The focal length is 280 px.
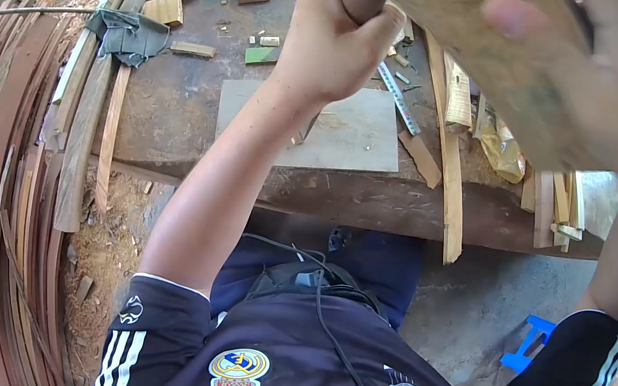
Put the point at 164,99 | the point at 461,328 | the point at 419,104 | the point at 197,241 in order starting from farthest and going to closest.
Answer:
the point at 461,328 → the point at 419,104 → the point at 164,99 → the point at 197,241

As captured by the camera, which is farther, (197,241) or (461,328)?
(461,328)

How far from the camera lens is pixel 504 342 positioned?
3.804ft

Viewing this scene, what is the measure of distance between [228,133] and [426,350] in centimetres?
138.8

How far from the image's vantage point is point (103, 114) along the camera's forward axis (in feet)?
1.407

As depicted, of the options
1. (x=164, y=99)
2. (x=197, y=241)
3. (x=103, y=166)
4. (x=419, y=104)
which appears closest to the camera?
(x=197, y=241)

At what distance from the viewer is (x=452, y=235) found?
18.33 inches

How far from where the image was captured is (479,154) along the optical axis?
1.706ft

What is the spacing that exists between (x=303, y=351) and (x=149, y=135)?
0.428 m

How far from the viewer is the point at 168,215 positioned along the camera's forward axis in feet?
0.801

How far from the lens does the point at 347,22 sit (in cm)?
15.9

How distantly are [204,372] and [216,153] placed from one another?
20.3 centimetres

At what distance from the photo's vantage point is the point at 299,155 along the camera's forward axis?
1.458ft

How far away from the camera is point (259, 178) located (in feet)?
0.791

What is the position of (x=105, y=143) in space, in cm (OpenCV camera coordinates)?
(-36.5, -8.5, 40.4)

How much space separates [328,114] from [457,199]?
0.285 metres

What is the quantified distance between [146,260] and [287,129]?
0.198m

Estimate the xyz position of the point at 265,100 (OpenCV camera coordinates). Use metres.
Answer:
(-0.032, -0.069, 0.203)

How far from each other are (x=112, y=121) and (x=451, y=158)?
2.110 feet

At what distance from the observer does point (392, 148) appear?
465 millimetres

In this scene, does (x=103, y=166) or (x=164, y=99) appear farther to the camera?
(x=164, y=99)

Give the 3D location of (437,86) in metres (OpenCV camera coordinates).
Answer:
(0.269, -0.215, 0.508)

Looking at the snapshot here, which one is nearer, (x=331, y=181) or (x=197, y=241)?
(x=197, y=241)
